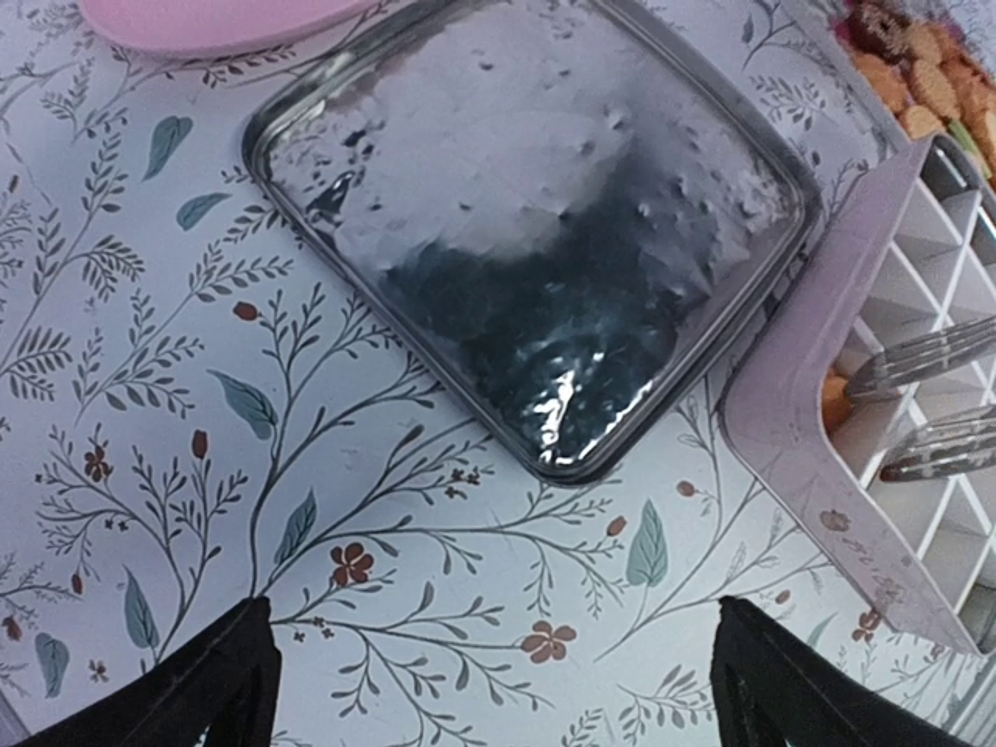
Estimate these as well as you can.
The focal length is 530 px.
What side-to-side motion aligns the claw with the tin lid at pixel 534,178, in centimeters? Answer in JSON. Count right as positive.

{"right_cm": 1.5}

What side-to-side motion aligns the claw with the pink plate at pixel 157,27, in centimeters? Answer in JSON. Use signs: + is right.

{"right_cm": -15.3}

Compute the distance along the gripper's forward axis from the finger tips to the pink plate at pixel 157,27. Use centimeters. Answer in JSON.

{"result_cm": 16.0}

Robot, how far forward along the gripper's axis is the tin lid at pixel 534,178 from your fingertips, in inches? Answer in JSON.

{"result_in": 5.6}

